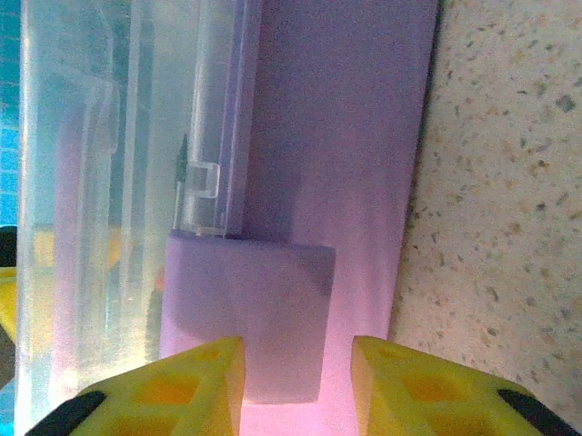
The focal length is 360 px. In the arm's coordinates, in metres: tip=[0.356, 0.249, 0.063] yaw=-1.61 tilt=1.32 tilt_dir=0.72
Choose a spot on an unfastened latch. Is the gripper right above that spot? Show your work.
Unfastened latch: pixel (245, 309)
Going straight down, the gripper lands at: (459, 349)
Offset right in the picture ≈ -0.012 m
Offset up in the picture ≈ 0.012 m
Picture right, in the arm's axes = (cos(yaw), sin(yaw)) = (cos(-1.61), sin(-1.61)) = (-0.039, -0.999)
Picture up, in the arm's axes = (-sin(yaw), cos(yaw)) = (0.999, -0.039)
Move = offset right × picture right + offset up × picture up = -0.012 × (-0.039, -0.999) + 0.012 × (0.999, -0.039) = (0.012, 0.012) m
Goal = tip + move = (0.356, 0.249) + (0.012, 0.012) = (0.368, 0.261) m
Length of the move = √(0.012² + 0.012²) = 0.017 m
Lined up (within 0.02 m)? 0.017 < 0.02, so yes
